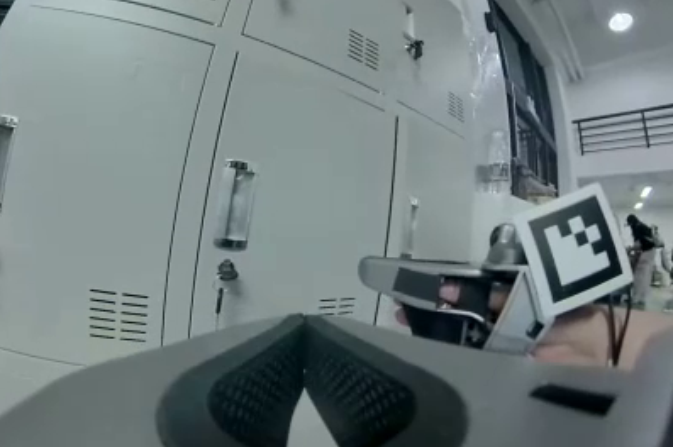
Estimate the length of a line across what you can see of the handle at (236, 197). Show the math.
Real size ≈ 10.8 cm
Opposite edges: (230, 247), (241, 160)
Size in the image = √((241 − 230)² + (247 − 160)²) = 88 px
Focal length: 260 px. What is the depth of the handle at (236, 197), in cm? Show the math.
Distance from the camera = focal length × real size / size in the image = 260 × 10.8 / 88 = 31.9 cm
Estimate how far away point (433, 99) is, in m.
0.503
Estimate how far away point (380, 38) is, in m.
0.441
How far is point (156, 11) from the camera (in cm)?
26.6
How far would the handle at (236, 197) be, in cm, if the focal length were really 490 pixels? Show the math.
Distance from the camera = focal length × real size / size in the image = 490 × 10.8 / 88 = 60.1 cm
